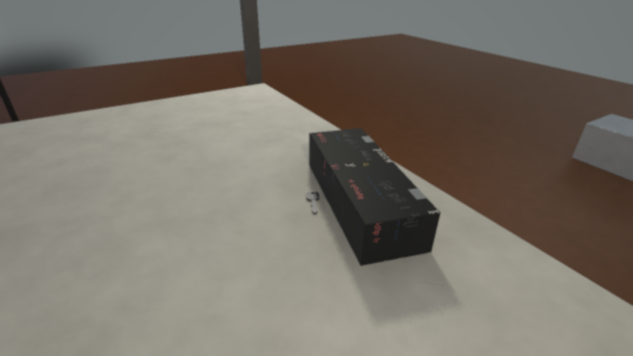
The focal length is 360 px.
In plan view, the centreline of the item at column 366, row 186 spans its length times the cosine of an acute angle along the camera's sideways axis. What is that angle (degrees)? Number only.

75

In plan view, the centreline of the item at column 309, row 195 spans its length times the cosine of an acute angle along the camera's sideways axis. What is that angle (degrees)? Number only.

86

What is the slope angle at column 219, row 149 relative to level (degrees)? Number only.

0

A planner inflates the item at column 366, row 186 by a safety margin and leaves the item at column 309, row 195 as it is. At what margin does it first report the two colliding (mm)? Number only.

7

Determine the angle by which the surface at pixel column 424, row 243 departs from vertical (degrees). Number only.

0

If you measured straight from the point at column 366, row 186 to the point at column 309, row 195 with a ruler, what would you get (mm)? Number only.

107

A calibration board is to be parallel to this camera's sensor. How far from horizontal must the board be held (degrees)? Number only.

59

